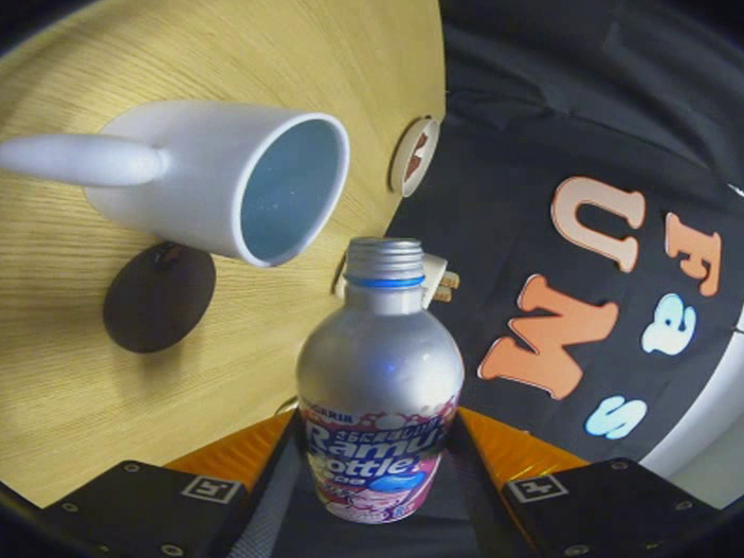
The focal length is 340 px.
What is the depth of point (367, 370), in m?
0.11
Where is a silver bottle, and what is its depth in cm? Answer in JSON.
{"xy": [380, 374], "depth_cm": 10.5}
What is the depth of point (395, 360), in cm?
10.7
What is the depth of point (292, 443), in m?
0.12
